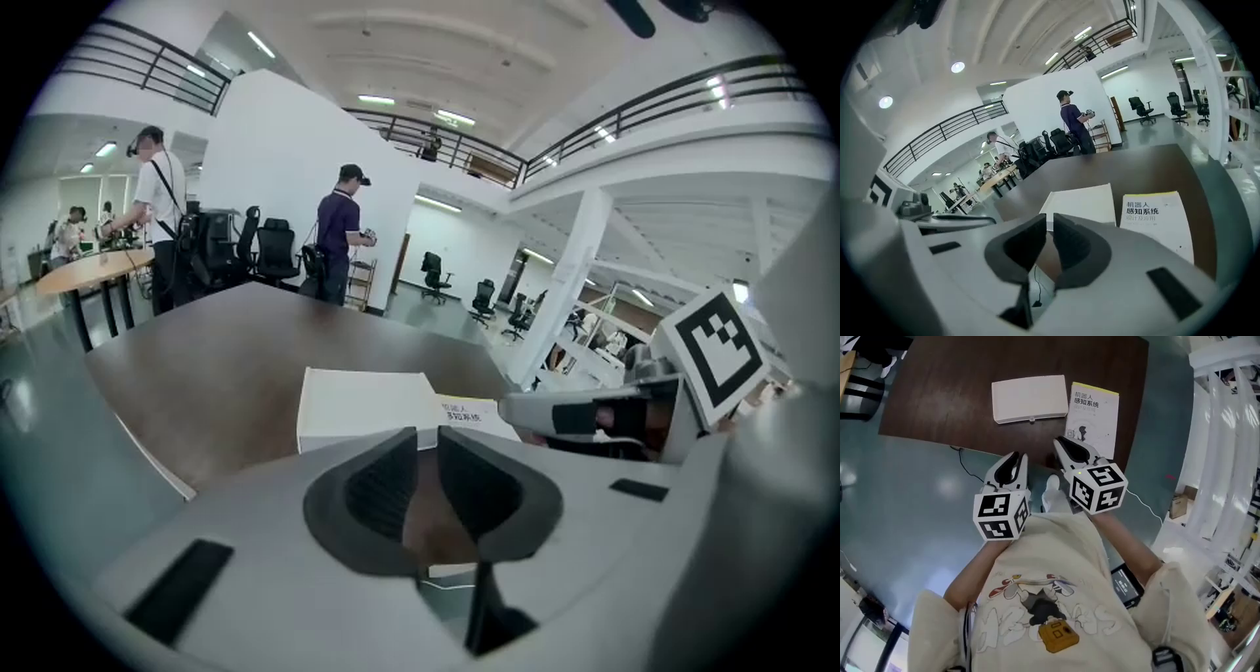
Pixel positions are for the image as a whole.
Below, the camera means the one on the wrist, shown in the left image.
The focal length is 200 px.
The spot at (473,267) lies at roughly 16.0 ft from the camera.
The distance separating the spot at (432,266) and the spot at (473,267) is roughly 3.6 ft.
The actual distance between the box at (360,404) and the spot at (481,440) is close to 0.9 ft.
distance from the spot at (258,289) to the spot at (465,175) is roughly 13.9 ft
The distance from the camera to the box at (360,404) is 1.0 ft.
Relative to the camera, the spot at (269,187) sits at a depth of 6.4 ft.
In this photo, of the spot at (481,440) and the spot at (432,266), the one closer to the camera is the spot at (481,440).
